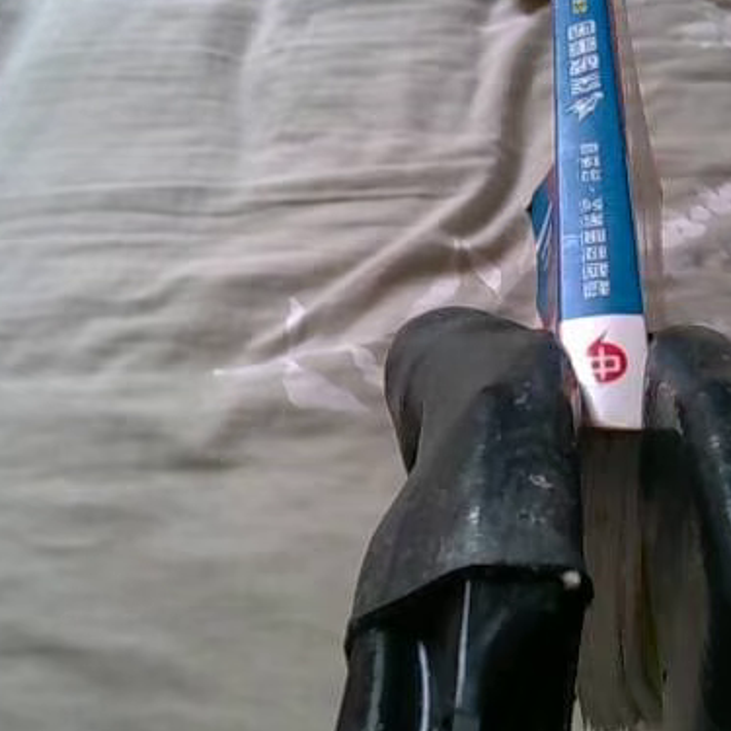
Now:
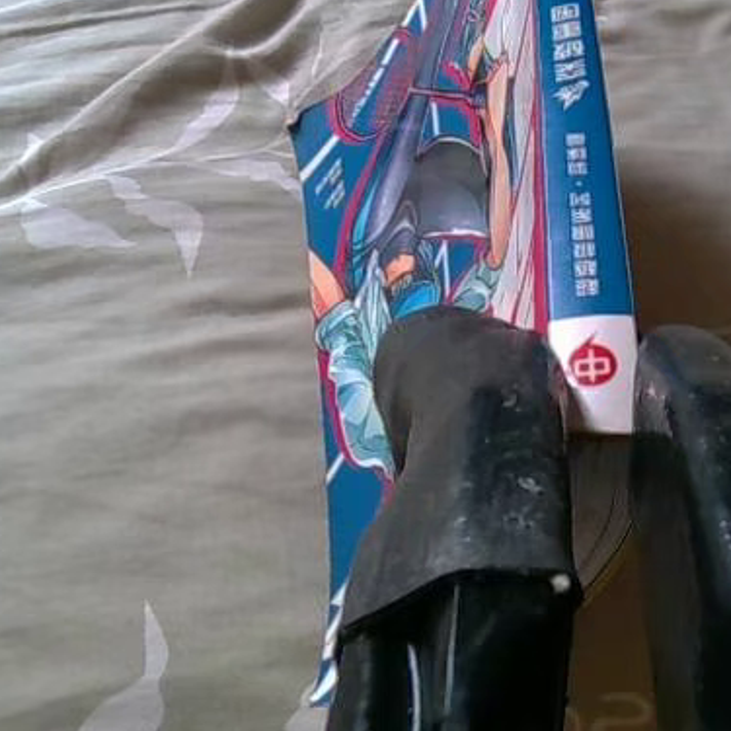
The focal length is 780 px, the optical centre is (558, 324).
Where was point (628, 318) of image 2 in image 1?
on the gripper
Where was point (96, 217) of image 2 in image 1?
[341, 383]
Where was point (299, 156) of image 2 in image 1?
hidden
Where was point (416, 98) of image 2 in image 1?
hidden
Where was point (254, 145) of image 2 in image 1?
hidden
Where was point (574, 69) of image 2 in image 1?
moved
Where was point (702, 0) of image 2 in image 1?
out of view
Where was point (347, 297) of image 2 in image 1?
hidden
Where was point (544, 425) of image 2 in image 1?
on the gripper
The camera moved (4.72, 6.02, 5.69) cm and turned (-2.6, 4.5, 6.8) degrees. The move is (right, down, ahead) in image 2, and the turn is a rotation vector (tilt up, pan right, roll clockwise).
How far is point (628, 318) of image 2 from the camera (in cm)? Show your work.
In image 1: it moves with the camera, so can't triangulate
Estimated depth: about 10.5 cm
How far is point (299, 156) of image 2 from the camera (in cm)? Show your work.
In image 1: hidden, so can't triangulate
Estimated depth: about 28.1 cm
